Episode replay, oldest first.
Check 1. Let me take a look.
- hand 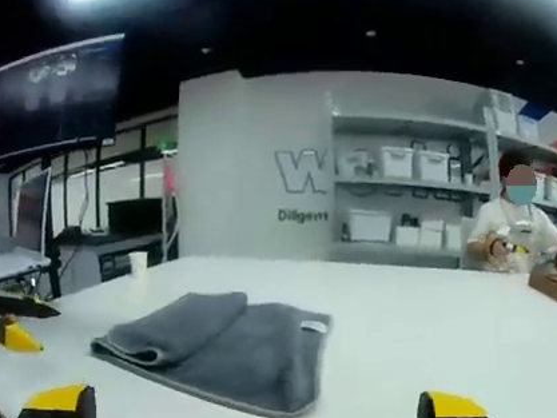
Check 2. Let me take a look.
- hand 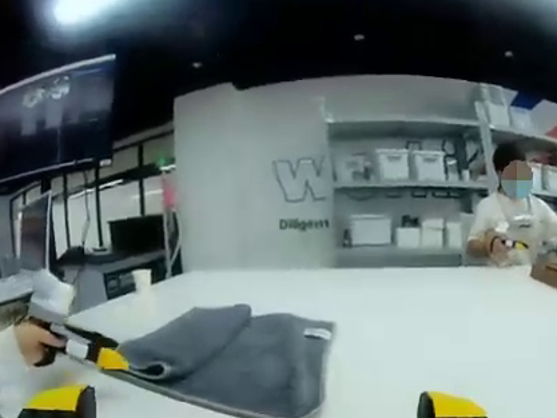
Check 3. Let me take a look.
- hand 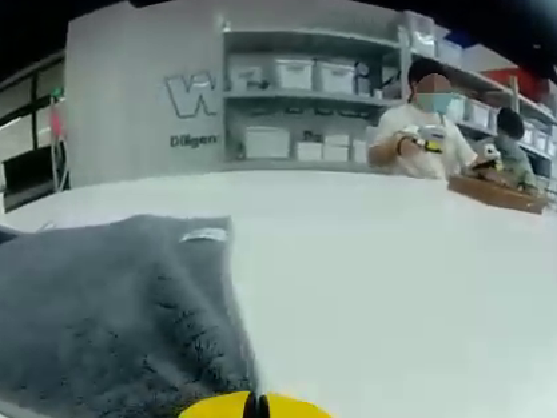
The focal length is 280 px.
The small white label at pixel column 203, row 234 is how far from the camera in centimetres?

29 cm.

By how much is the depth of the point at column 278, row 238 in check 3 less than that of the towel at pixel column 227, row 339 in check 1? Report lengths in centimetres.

11 cm.

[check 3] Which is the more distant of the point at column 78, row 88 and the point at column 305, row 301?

The point at column 78, row 88.

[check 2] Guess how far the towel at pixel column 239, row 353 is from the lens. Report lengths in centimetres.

44 cm.

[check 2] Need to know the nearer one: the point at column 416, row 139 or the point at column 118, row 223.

The point at column 416, row 139.

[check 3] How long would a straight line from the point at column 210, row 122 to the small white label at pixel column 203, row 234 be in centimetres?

256 cm.

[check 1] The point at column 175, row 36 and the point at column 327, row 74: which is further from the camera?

The point at column 327, row 74.

